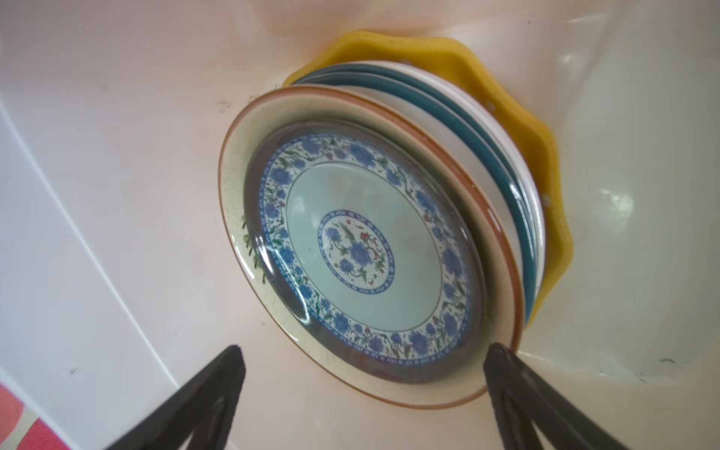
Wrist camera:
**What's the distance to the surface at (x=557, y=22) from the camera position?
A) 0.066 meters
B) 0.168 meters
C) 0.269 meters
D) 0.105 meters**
D)

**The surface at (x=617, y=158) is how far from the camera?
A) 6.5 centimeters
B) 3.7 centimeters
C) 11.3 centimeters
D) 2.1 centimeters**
C)

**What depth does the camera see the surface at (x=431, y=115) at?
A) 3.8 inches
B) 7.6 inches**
A)

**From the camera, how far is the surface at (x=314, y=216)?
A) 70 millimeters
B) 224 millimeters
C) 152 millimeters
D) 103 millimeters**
C)

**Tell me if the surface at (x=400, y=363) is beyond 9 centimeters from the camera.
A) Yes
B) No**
A)

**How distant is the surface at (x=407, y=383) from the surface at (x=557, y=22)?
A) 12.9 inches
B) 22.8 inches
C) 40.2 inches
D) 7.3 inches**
D)

